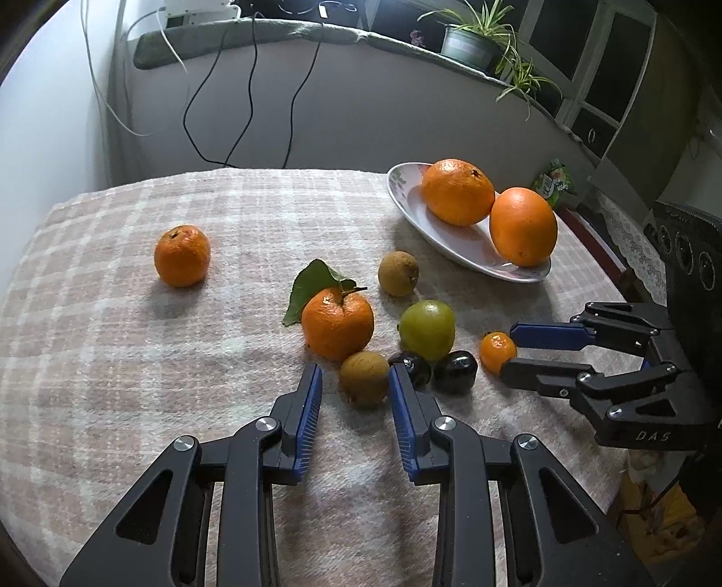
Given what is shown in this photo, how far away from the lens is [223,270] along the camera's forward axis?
17.1 cm

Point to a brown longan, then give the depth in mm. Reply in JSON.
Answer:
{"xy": [363, 377], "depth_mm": 121}

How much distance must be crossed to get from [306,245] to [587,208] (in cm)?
128.5

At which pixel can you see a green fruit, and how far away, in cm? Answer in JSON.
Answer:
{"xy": [427, 329], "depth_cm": 14.6}

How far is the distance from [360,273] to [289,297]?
54mm

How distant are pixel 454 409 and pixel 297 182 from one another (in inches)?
9.61

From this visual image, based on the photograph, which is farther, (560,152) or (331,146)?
(560,152)

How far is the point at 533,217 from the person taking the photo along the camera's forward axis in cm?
18.4

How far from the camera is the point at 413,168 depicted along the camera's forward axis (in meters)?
0.27

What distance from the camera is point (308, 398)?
0.321 ft

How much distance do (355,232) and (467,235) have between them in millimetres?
115

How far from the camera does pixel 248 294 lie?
16.3 cm

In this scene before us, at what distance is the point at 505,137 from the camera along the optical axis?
1.996 feet

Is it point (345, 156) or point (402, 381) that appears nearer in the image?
point (402, 381)

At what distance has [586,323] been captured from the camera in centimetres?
13.5

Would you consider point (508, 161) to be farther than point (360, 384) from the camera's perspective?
Yes

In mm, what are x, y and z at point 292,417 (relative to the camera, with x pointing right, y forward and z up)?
(-21, 84, -39)

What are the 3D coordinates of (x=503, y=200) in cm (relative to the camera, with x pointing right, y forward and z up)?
(12.8, 20.7, 8.6)

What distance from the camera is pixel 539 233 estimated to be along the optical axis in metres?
0.18
